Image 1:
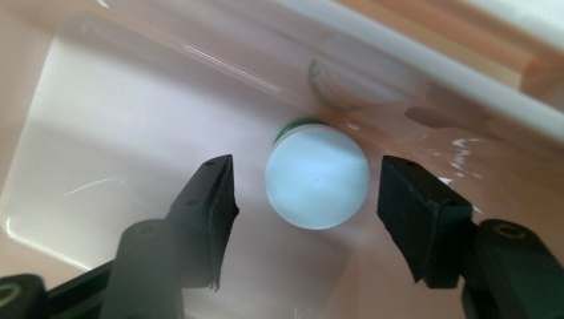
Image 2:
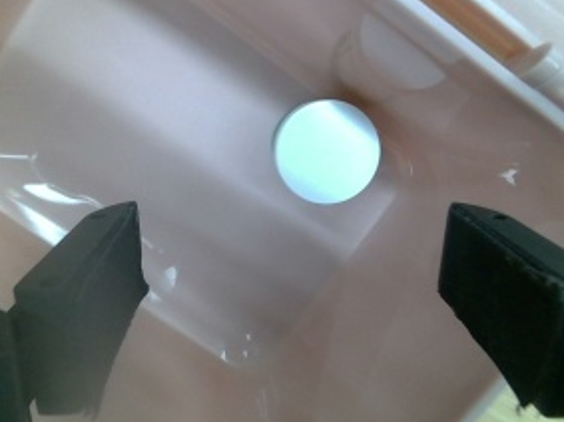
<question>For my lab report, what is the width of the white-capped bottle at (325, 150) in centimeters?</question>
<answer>4.0 centimetres.</answer>
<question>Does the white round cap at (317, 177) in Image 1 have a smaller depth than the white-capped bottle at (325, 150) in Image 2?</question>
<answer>Yes.</answer>
